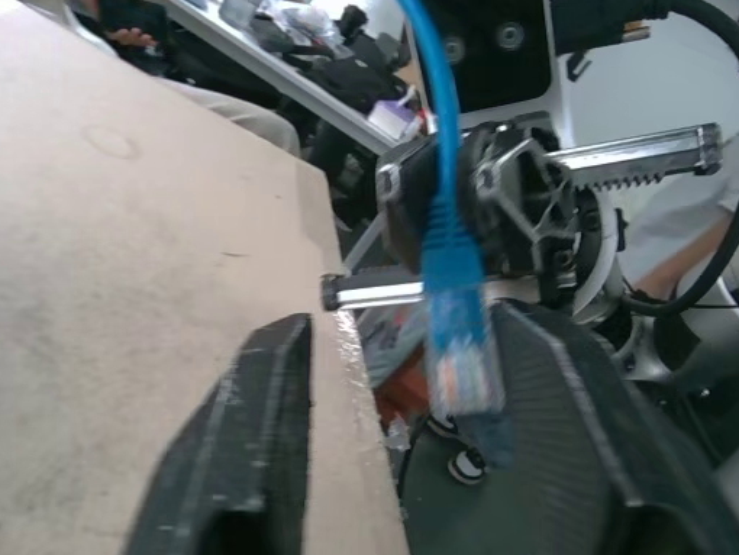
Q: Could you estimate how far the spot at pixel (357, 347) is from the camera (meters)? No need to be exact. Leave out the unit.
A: 0.42
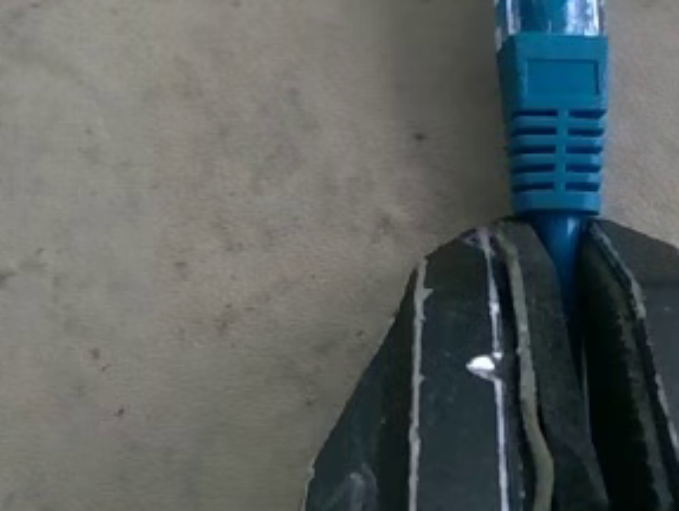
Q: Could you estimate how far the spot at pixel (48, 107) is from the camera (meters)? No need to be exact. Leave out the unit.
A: 0.11
